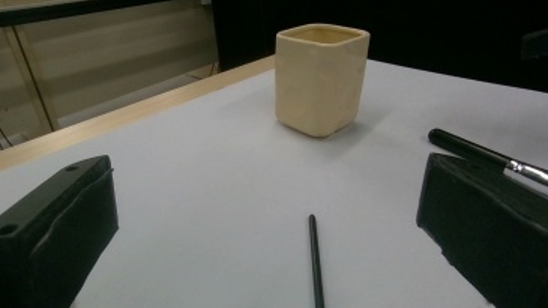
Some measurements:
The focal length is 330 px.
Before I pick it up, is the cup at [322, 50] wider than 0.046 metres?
yep
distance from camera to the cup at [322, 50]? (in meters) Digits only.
0.317
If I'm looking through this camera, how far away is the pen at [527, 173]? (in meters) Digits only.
0.286
